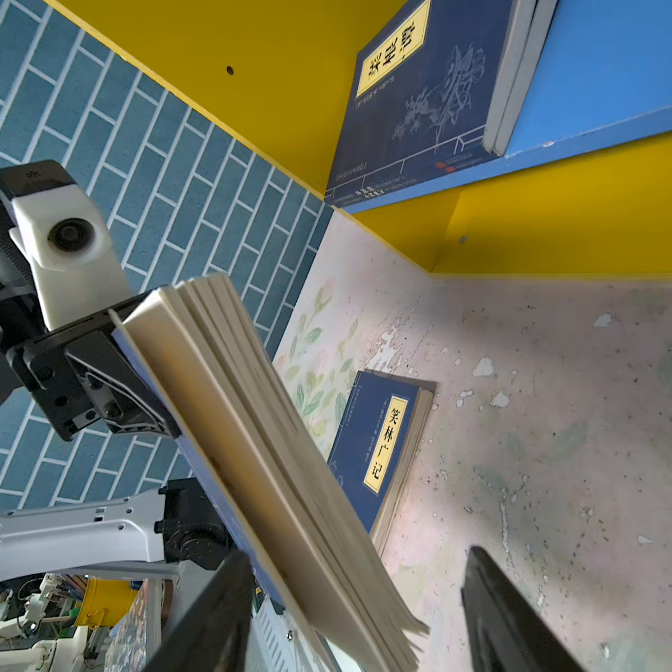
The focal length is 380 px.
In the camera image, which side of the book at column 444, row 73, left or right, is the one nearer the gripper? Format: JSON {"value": "left"}
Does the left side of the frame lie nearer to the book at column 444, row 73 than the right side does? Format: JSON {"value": "no"}
